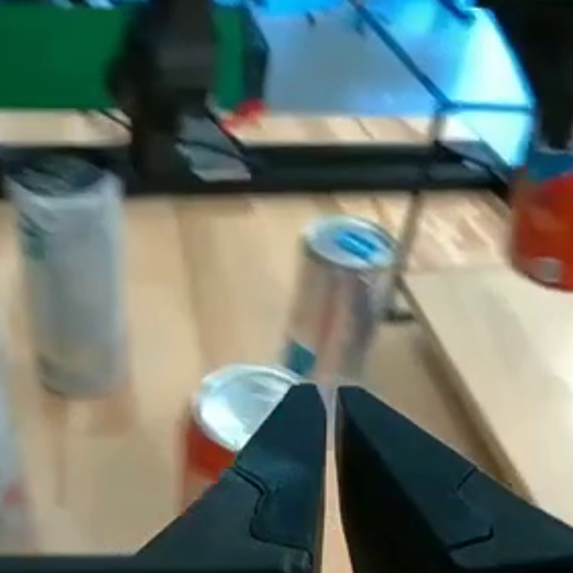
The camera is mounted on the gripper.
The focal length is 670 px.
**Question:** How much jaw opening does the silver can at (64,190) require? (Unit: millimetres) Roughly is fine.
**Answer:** 56 millimetres.

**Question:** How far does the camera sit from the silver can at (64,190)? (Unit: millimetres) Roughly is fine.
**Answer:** 352 millimetres.

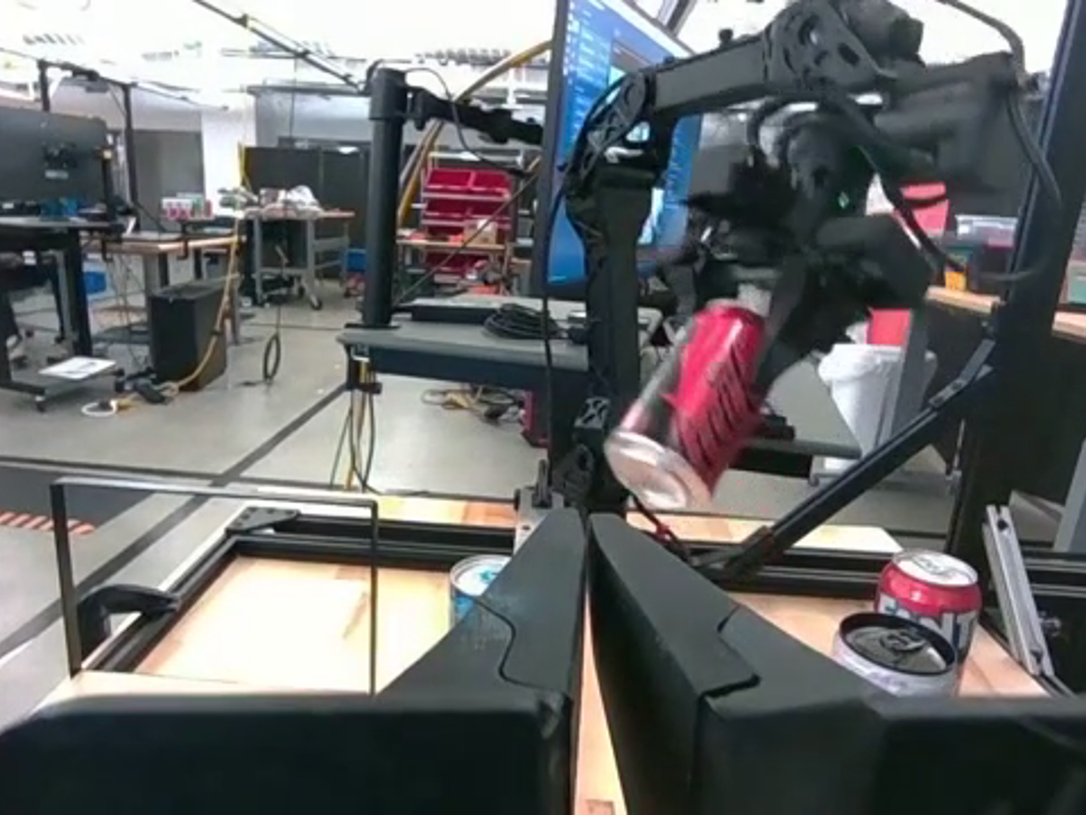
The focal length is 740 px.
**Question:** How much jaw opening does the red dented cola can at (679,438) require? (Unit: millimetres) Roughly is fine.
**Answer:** 66 millimetres.

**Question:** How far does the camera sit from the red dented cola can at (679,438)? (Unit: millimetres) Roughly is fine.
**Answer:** 429 millimetres.

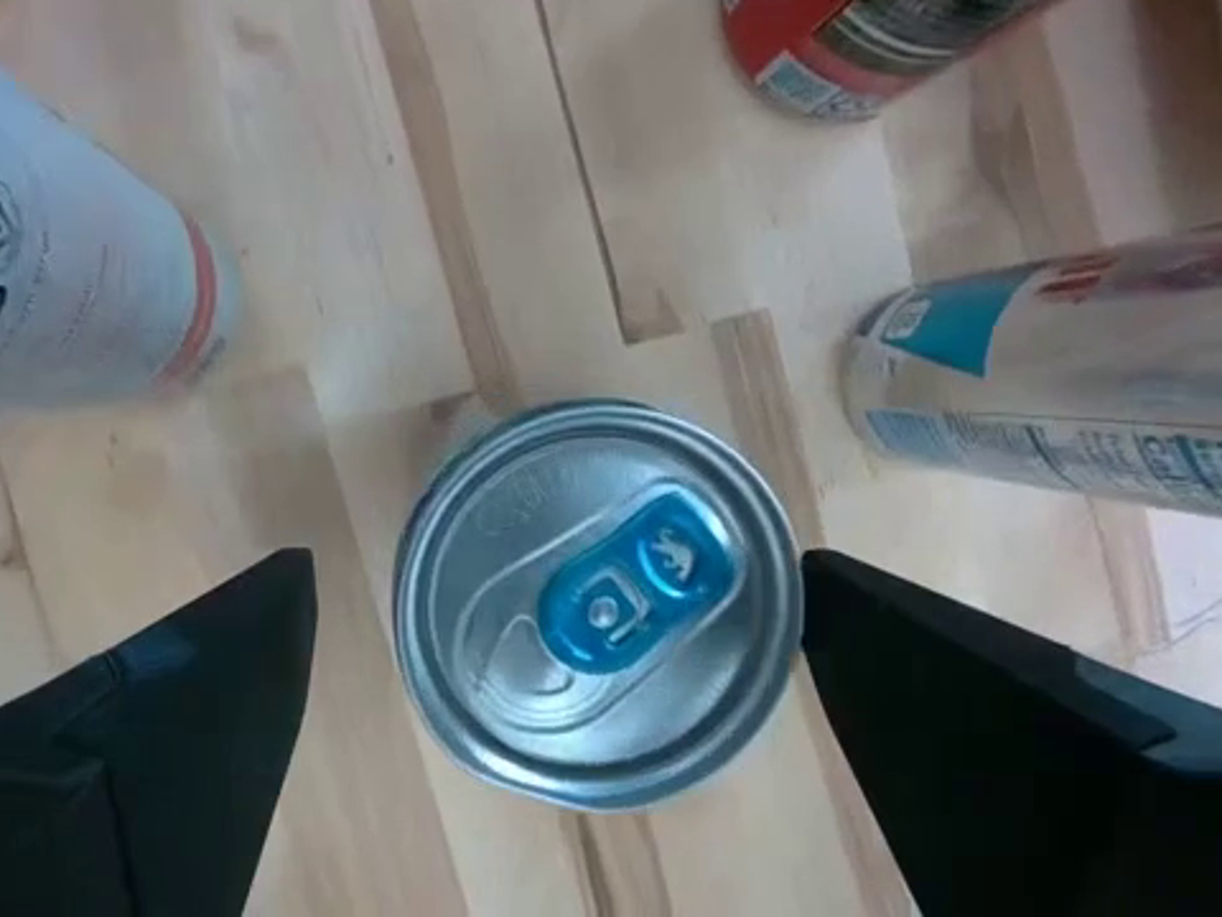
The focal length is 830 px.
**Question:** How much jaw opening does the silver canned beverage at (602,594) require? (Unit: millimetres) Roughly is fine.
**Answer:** 53 millimetres.

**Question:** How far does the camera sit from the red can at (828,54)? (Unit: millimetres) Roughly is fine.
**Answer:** 194 millimetres.

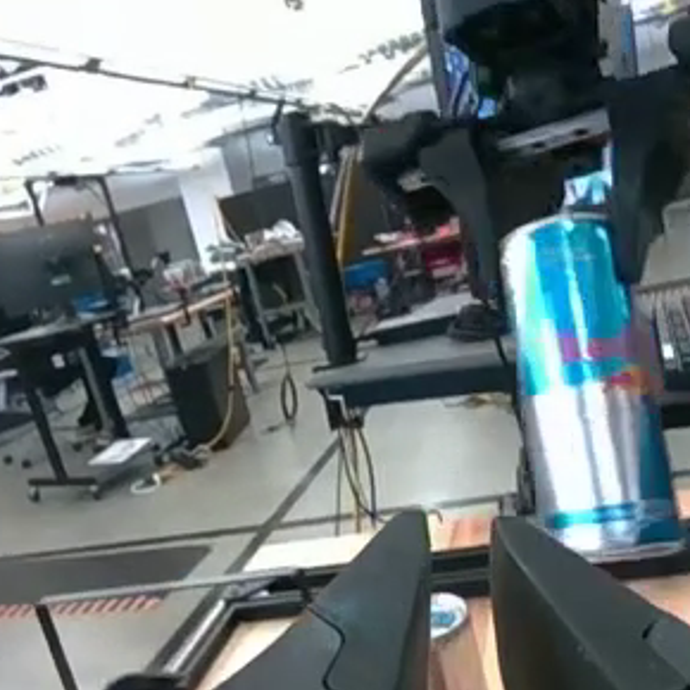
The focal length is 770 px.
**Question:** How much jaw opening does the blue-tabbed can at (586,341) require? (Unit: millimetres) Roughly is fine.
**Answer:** 55 millimetres.

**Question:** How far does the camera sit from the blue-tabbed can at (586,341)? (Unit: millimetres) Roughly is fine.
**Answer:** 300 millimetres.

